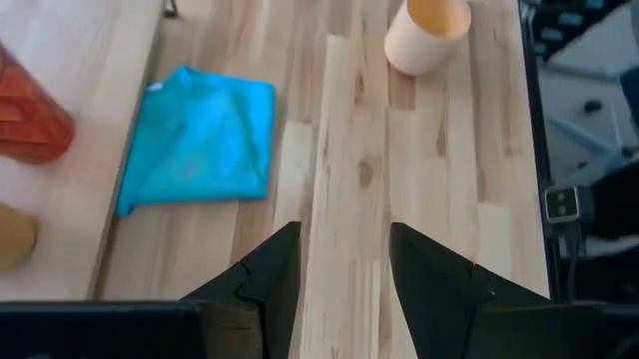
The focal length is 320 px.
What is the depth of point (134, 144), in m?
0.353
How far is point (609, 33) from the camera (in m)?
1.819
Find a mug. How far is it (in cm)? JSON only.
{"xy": [427, 36], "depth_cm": 38.8}
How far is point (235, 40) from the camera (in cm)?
43.6
